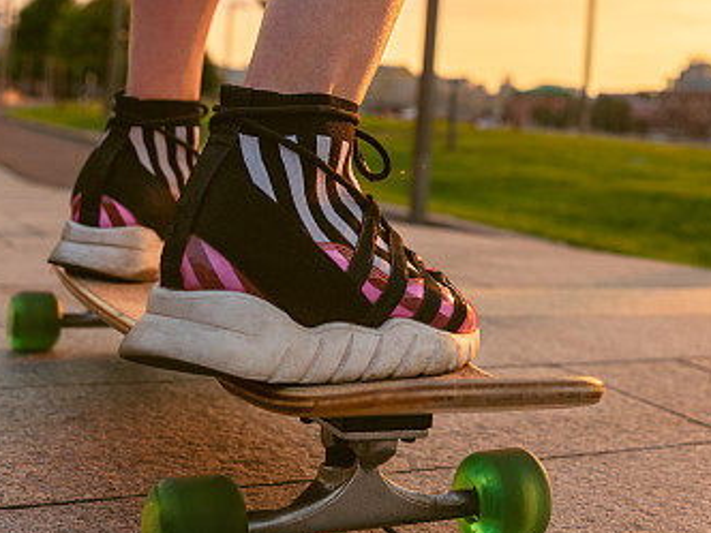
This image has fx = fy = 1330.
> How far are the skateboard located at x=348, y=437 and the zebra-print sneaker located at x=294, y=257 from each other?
0.141 m.
